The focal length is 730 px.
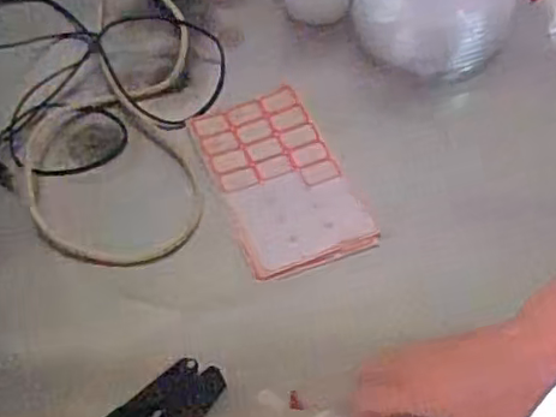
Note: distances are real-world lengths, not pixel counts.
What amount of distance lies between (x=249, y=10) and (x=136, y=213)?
0.278m

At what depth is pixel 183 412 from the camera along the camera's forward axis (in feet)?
1.842

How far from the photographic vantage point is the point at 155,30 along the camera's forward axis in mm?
801

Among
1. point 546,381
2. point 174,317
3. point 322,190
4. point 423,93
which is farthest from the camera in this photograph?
point 423,93

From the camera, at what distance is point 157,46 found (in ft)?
2.632

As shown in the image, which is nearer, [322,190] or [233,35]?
[322,190]

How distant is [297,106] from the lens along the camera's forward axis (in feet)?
2.462

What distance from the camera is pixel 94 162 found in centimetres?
72.2

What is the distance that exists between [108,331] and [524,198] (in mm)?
409

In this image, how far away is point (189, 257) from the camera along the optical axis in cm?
65.6

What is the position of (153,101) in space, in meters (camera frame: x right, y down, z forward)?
(-0.130, -0.112, 0.760)

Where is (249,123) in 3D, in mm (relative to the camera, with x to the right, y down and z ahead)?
(-29, -87, 740)

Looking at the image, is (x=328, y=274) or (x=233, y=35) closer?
(x=328, y=274)

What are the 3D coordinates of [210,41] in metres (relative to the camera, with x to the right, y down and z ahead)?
(-0.073, -0.181, 0.790)

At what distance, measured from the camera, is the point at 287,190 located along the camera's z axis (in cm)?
69.9

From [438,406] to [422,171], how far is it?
29.6cm

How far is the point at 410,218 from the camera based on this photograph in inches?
26.94

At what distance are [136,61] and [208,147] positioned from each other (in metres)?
0.156

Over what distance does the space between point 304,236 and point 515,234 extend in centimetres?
20.2

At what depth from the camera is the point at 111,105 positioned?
2.480 feet

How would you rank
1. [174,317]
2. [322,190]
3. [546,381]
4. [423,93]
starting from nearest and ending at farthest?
[546,381] → [174,317] → [322,190] → [423,93]

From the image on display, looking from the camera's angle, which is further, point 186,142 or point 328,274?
point 186,142

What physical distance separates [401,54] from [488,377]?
36.3cm
